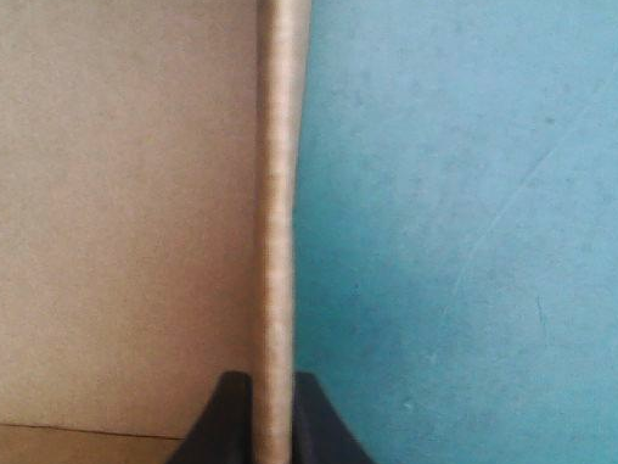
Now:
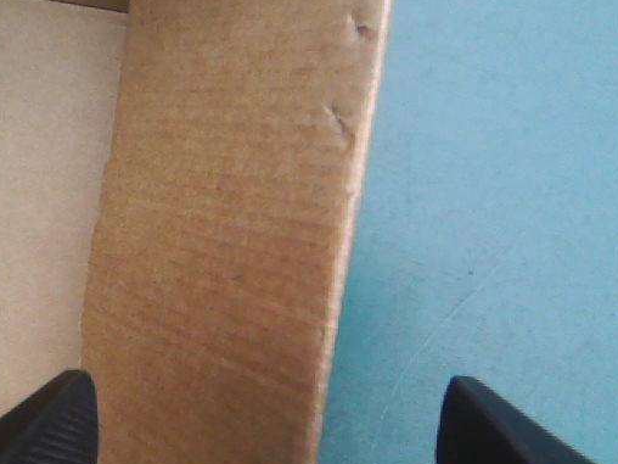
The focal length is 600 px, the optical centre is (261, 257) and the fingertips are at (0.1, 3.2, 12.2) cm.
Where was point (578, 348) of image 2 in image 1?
out of view
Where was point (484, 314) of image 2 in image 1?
[572, 175]
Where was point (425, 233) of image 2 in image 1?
[484, 72]
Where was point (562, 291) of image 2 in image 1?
out of view
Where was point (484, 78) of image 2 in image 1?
out of view
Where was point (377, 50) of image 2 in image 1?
out of view
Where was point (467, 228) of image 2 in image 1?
[543, 59]
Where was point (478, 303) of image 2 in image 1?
[563, 161]
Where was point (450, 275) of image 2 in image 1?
[523, 128]
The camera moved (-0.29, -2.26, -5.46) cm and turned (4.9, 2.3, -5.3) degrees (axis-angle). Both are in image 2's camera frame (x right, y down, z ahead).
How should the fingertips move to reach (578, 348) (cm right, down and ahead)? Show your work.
In image 1: out of view, so can't triangulate
Depth ≈ 23.3 cm
Right of the camera = (x - centre x) × depth / focal length = (578 - 261) × 23.3 / 600 = 12.3 cm
Down from the camera = (y - centre y) × depth / focal length = (348 - 257) × 23.3 / 600 = 3.5 cm
Offset = (right, down, depth) - fingertips = (12.3, 3.5, 23.3) - (0.1, 3.2, 12.2) = (12.2, 0.3, 11.1) cm
Would the fingertips close on that exact spot? no
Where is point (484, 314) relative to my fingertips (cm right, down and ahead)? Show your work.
In image 1: (572, 175)
Lens distortion: small
Without the rotation = (572, 175) rotated by (-4.9, -2.3, 5.3) degrees = (544, 255)
Shift in x = 544 - 484 = 60 px
Pixels from centre = 544 - 261 = 283 px
Depth = (focal length × move right - pixels from centre × move ahead) / shift = (600 × (-0.29) - 283 × (-5.46)) / 60 = (-174 - (-1545.18)) / 60 = 1371.18 / 60 = 22.9 cm
Right of the camera = (x - centre x) × depth / focal length = (484 - 261) × 22.9 / 600 = 8.5 cm
Down from the camera = (y - centre y) × depth / focal length = (314 - 257) × 22.9 / 600 = 2.2 cm
Offset = (right, down, depth) - fingertips = (8.5, 2.2, 22.9) - (0.1, 3.2, 12.2) = (8.4, -1.0, 10.7) cm
Would the fingertips close on that exact spot? no
